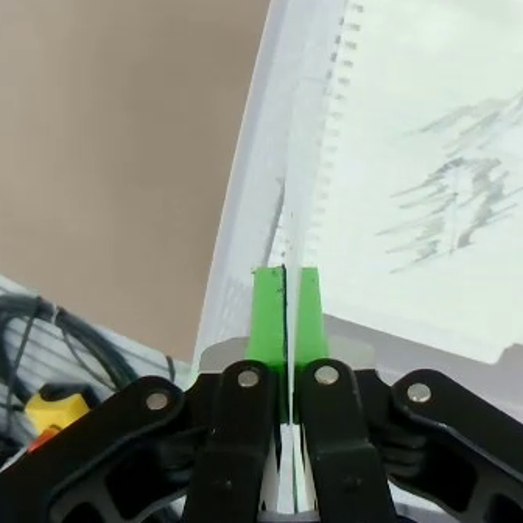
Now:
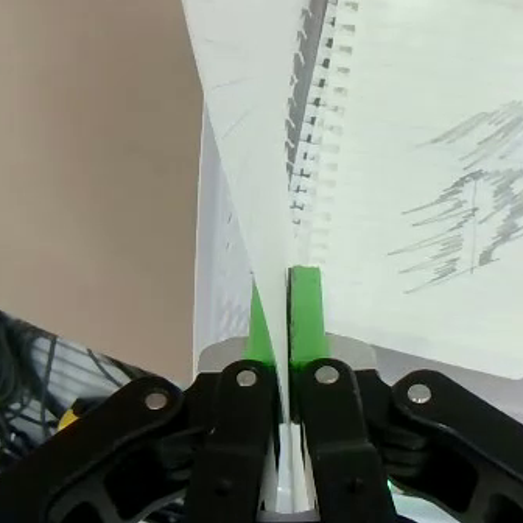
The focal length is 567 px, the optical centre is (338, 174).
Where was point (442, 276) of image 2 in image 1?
[424, 257]
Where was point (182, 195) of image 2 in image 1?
[194, 167]
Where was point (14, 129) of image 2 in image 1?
[39, 94]
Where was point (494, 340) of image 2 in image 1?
[466, 324]
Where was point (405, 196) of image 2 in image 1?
[398, 181]
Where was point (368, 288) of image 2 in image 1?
[356, 266]
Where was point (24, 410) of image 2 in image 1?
out of view
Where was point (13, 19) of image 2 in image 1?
out of view
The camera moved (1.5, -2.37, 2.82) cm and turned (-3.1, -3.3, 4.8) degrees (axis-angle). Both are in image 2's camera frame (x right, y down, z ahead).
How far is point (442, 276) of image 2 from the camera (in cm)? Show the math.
In image 1: (424, 257)
Lens distortion: small
With the camera's turn undone = (424, 257) rotated by (3.1, 3.3, -4.8) degrees = (463, 218)
Shift in y = 218 - 276 = -58 px
Pixels from centre = 218 - 174 = 44 px
Depth = (focal length * move down - pixels from centre * move ahead) / shift = (567 * (-2.37) - 44 * 2.82) / (-58) = (-1343.79 - 124.08) / (-58) = -1467.87 / (-58) = 25.3 cm
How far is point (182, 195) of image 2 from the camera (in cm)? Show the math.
In image 1: (194, 167)
Lens distortion: small
With the camera's turn undone = (194, 167) rotated by (3.1, 3.3, -4.8) degrees = (227, 147)
Shift in y = 147 - 195 = -48 px
Pixels from centre = 147 - 174 = -27 px
Depth = (focal length * move down - pixels from centre * move ahead) / shift = (567 * (-2.37) - (-27) * 2.82) / (-48) = (-1343.79 - (-76.14)) / (-48) = -1267.65 / (-48) = 26.4 cm
